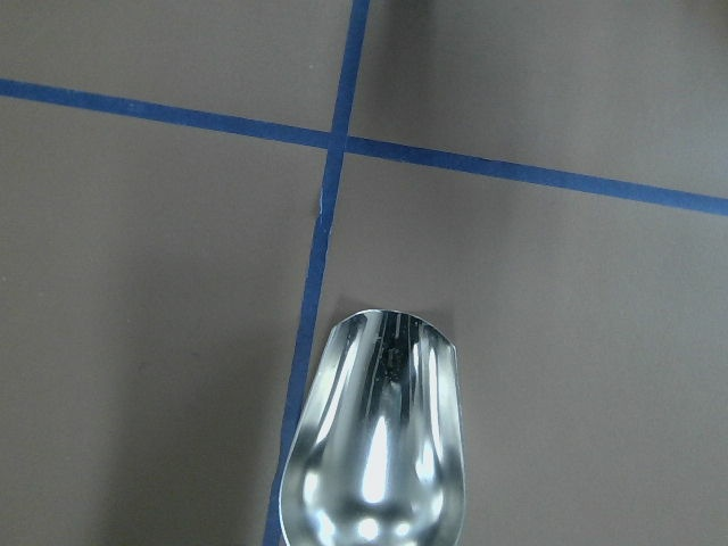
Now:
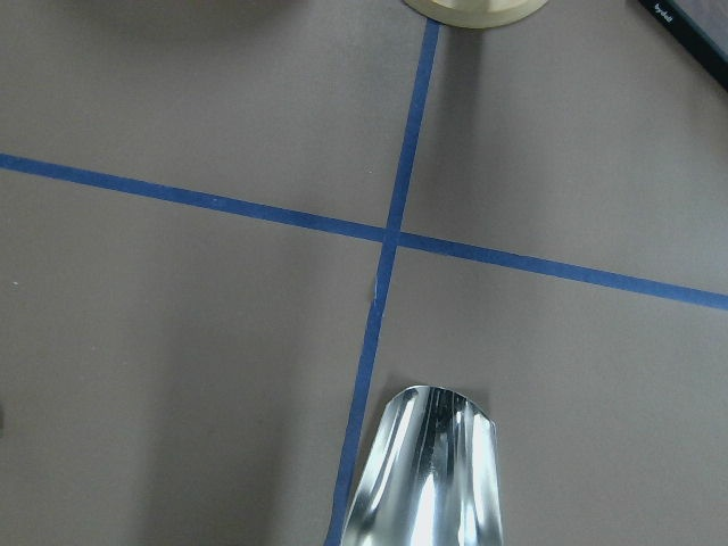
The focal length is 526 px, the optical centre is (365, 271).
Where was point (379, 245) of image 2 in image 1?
[324, 152]
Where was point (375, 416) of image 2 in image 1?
[323, 345]
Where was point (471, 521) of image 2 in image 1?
[429, 453]
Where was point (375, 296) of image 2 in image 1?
[321, 211]
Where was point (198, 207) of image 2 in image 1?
[114, 114]
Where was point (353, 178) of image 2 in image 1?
[291, 74]
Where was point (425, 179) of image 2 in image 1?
[376, 73]
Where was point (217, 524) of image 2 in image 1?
[155, 466]
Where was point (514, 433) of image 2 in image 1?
[481, 360]
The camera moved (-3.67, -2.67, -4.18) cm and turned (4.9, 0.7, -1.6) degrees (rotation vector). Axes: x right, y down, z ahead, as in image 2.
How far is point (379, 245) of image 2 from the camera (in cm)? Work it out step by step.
Same point in image 1: (324, 152)
Lens distortion: small
Corrected for the turn = (324, 152) rotated by (-4.9, -0.7, 1.6) degrees = (321, 197)
Shift in x = 321 − 379 = -58 px
Pixels from centre = 321 − 365 = -44 px
Depth = (focal length × move right − pixels from centre × move ahead) / shift = (526 × (-3.67) − (-44) × (-4.18)) / (-58) = (-1930.42 − 183.92) / (-58) = -2114.34 / (-58) = 36.5 cm
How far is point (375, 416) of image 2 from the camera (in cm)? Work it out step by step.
Same point in image 1: (323, 345)
Lens distortion: small
Corrected for the turn = (323, 345) rotated by (-4.9, -0.7, 1.6) degrees = (313, 390)
Shift in x = 313 − 375 = -62 px
Pixels from centre = 313 − 365 = -52 px
Depth = (focal length × move right − pixels from centre × move ahead) / shift = (526 × (-3.67) − (-52) × (-4.18)) / (-62) = (-1930.42 − 217.36) / (-62) = -2147.78 / (-62) = 34.6 cm
